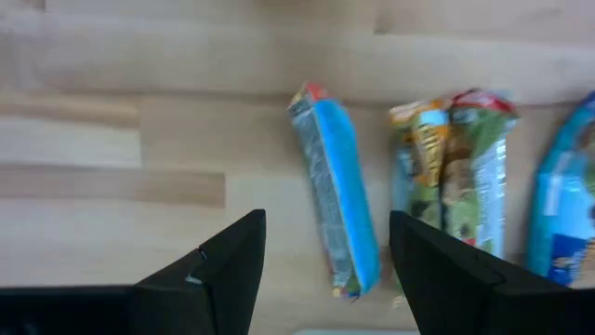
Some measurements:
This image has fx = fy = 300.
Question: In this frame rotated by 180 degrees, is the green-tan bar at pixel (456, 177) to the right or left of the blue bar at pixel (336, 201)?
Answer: left

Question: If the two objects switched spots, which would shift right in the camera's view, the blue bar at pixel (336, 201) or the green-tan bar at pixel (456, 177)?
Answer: the blue bar

